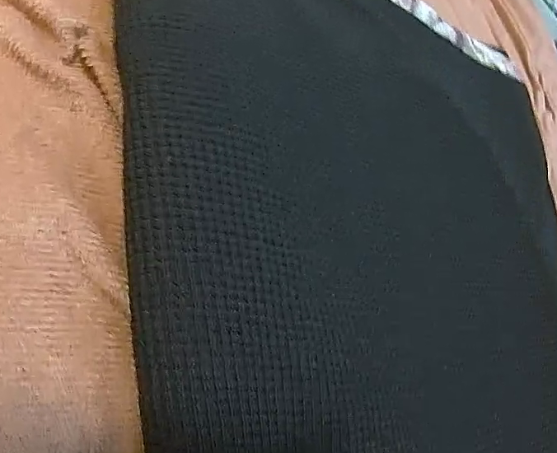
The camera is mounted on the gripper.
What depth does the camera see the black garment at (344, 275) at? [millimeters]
156 mm from the camera.

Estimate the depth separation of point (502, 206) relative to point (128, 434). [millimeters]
It's 153 mm deeper.

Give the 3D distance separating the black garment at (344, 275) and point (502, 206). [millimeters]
147 mm

